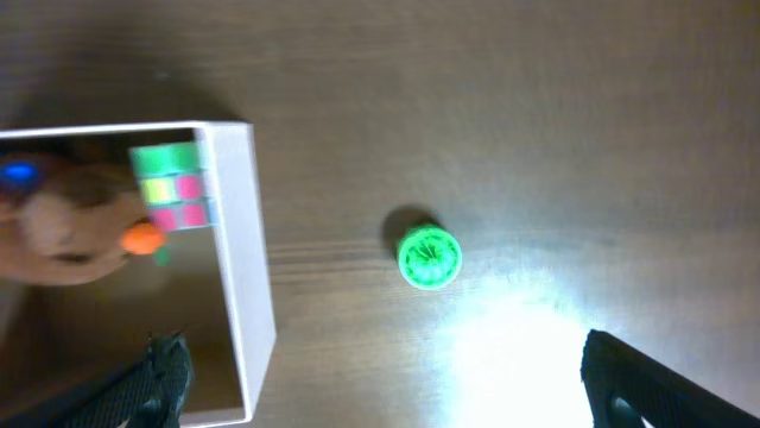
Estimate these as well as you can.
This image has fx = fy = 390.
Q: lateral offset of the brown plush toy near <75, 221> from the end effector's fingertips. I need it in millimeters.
Left 177 millimeters
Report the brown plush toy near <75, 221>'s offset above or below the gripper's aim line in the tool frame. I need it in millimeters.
Down 26 millimeters
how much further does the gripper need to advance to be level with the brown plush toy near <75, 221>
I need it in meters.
Around 0.13 meters
